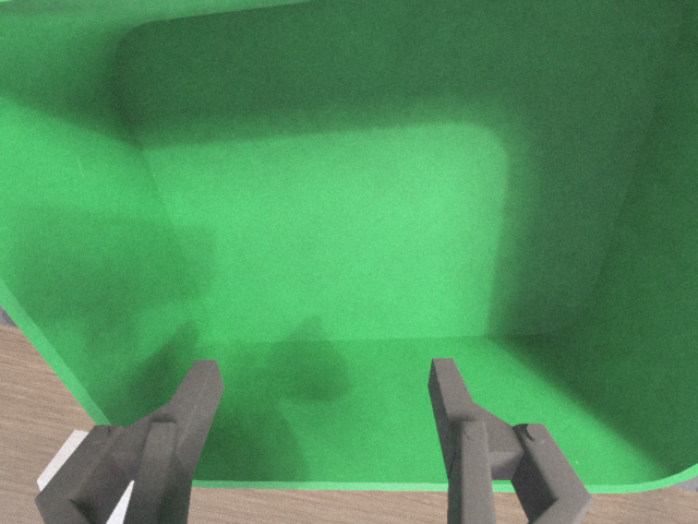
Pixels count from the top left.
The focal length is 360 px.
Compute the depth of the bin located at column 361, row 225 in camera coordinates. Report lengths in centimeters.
The camera is 18.1 cm from the bin located at column 361, row 225.
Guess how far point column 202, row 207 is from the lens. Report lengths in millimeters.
About 181 mm.
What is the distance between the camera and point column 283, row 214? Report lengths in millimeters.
That's 180 mm.
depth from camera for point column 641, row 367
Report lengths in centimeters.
Around 16.0 cm.
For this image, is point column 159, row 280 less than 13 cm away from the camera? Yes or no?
No
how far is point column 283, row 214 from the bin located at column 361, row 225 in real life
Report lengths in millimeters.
Straight line: 40 mm.
